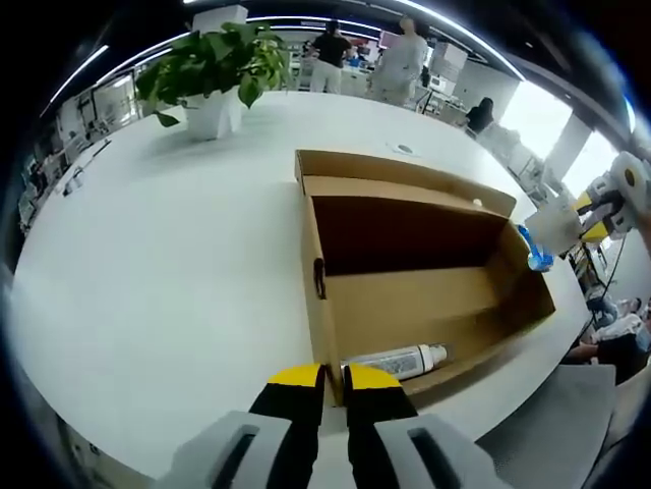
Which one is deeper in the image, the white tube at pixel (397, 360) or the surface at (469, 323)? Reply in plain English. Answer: It's the surface at (469, 323).
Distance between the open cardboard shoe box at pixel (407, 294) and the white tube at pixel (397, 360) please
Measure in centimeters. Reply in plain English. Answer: I'd say 8.9 cm.
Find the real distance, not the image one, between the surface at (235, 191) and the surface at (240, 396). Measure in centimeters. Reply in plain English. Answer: My estimate is 27.6 cm.
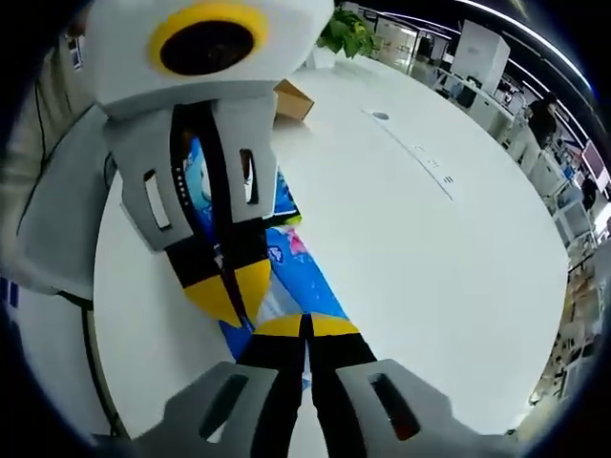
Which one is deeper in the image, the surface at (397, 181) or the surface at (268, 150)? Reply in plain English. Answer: It's the surface at (397, 181).
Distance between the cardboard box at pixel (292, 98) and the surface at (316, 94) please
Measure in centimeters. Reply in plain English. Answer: I'd say 20.2 cm.
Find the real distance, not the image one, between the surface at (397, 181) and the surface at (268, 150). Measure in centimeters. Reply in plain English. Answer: My estimate is 24.0 cm.
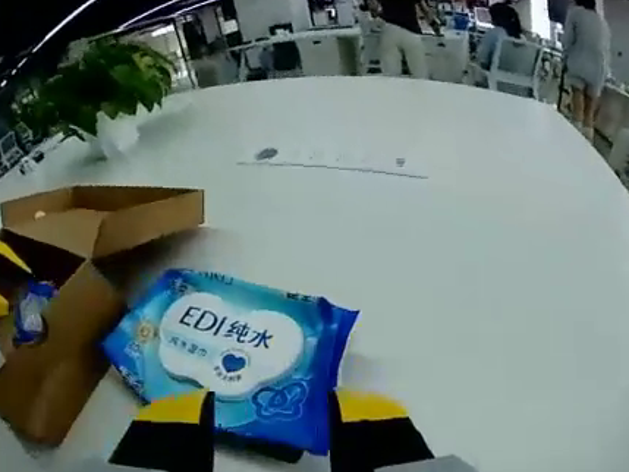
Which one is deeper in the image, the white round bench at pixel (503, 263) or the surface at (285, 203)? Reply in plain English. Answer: It's the surface at (285, 203).
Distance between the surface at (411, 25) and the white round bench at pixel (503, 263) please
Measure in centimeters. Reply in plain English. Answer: I'd say 249.7 cm.
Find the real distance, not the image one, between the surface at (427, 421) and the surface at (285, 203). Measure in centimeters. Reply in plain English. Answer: My estimate is 28.5 cm.
